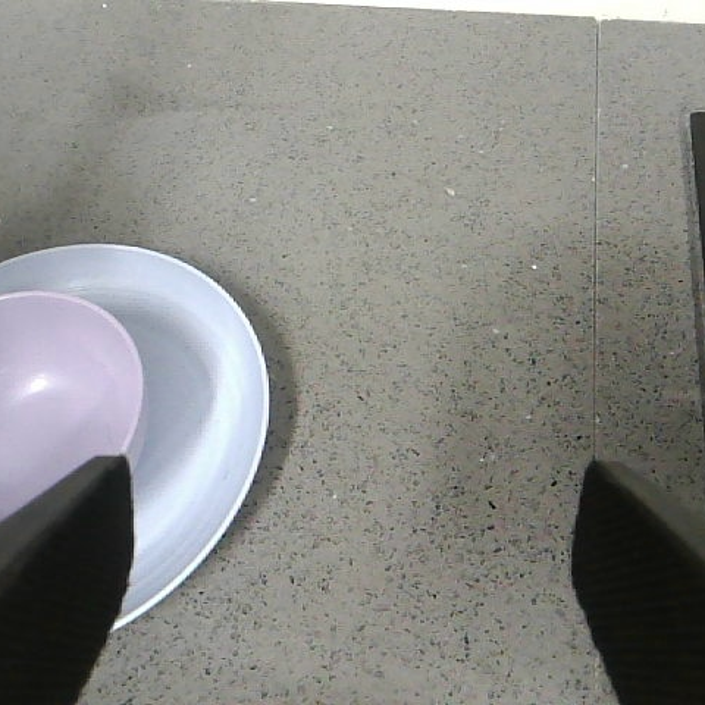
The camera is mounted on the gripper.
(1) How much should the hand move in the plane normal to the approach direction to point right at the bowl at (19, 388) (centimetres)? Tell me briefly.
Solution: Shift 18.7 cm left and 10.2 cm down.
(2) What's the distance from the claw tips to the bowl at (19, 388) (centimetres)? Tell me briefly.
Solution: About 33.8 cm straight-line.
